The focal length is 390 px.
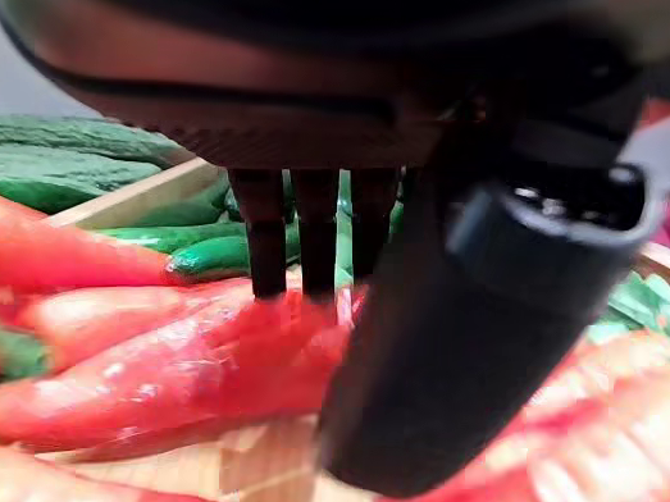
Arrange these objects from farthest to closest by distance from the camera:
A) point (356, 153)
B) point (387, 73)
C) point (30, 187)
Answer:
point (30, 187) → point (356, 153) → point (387, 73)

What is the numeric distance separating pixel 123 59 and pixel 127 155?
1.615 feet

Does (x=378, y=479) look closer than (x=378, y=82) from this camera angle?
No

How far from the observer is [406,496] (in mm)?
78

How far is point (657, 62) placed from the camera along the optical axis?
5.0 centimetres

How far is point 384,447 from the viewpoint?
70 millimetres

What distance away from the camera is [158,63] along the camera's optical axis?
0.162 feet

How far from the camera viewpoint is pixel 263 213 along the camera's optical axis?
119mm

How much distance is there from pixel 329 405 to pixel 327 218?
0.223 ft

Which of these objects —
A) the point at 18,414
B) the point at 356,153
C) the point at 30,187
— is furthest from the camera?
the point at 30,187

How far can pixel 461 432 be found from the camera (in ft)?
0.21

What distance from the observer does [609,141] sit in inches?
2.12

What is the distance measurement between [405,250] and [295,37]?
0.03 meters

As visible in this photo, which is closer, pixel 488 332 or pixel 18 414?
pixel 488 332

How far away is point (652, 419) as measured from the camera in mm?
80

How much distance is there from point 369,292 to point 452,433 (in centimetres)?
2.9

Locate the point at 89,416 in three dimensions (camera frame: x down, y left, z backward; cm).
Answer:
(5.0, 7.3, -11.4)

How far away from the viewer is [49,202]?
0.27 meters

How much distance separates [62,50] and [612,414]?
11.8 cm

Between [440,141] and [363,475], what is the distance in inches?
2.52

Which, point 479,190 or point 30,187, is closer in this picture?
point 479,190

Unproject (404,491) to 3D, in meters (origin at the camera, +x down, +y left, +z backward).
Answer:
(0.049, -0.014, -0.077)

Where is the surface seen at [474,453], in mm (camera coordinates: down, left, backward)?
(38, -26, -69)
